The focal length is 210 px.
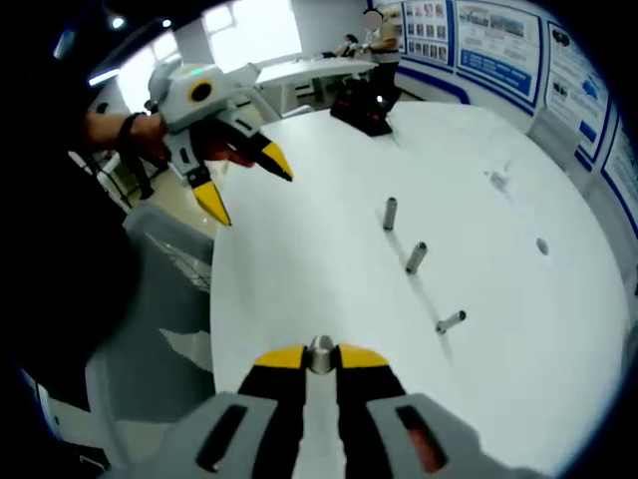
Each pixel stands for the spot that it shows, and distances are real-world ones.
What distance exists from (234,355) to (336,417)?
146 millimetres

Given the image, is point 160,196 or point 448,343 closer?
point 448,343

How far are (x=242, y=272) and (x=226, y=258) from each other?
0.04 metres

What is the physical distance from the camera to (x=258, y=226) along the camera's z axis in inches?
13.49

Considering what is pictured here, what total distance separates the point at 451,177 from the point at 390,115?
0.34m

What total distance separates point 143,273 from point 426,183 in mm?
494

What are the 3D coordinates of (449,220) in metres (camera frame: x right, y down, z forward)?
(0.207, -0.045, 0.296)

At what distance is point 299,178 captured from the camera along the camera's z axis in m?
0.40

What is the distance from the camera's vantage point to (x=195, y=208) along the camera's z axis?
1.71m

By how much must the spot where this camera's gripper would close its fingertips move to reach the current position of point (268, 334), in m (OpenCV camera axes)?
(-0.071, 0.047, 0.114)

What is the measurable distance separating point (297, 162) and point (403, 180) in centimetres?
22.9

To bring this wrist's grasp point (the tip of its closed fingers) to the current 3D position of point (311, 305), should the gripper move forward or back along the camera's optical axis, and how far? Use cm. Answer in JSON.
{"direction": "forward", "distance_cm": 12.9}

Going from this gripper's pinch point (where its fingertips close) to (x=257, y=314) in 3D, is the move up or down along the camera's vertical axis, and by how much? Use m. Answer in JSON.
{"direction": "down", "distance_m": 0.027}

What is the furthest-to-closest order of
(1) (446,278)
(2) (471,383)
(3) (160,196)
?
(3) (160,196), (1) (446,278), (2) (471,383)

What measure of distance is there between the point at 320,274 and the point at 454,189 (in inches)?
11.80

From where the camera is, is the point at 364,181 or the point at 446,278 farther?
the point at 364,181

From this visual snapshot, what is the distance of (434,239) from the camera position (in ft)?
0.92

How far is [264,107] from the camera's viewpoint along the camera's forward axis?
1.997 feet

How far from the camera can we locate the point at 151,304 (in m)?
0.21

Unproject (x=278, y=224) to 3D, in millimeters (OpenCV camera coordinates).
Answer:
(-72, -38, 338)

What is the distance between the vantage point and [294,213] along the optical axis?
13.69 inches

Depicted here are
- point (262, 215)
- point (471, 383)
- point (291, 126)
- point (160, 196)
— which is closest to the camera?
point (471, 383)

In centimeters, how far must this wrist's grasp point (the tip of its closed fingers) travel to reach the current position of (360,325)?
11.8

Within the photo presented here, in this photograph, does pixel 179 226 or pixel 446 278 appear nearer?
pixel 446 278

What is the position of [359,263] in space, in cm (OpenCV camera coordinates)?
(5.0, 2.2, 27.8)

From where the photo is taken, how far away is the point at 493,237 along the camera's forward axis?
26.5 centimetres

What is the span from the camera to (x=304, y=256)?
0.973 ft
